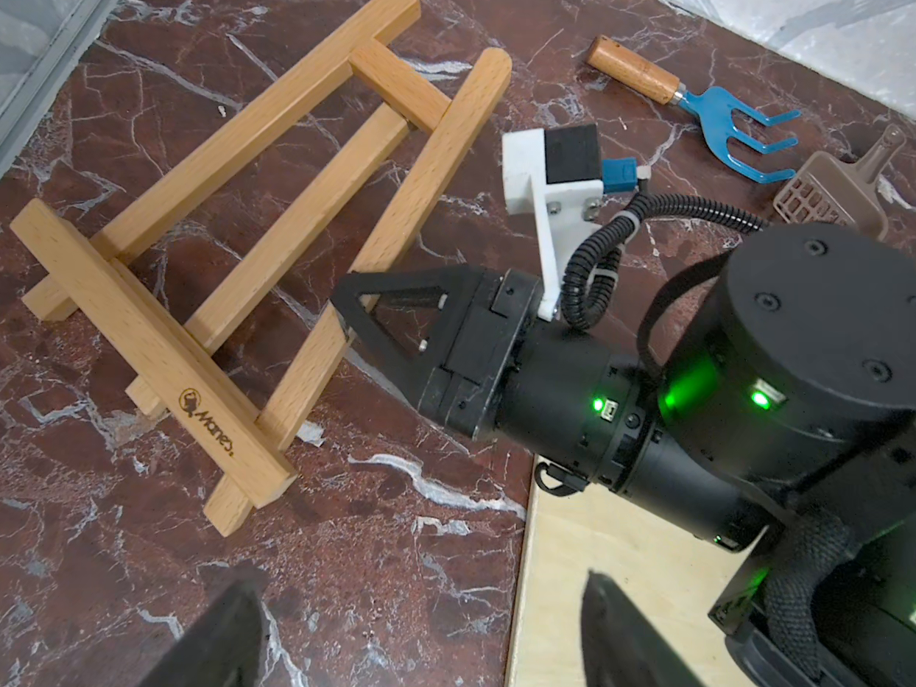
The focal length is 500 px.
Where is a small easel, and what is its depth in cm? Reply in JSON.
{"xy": [182, 387], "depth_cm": 23.3}
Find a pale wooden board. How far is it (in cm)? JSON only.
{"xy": [590, 532], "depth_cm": 31.5}
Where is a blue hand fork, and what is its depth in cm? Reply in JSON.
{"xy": [615, 59], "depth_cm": 41.5}
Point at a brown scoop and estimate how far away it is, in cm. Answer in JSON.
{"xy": [830, 194], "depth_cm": 44.6}
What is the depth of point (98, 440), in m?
0.28
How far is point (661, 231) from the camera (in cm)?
40.1
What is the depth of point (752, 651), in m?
0.16
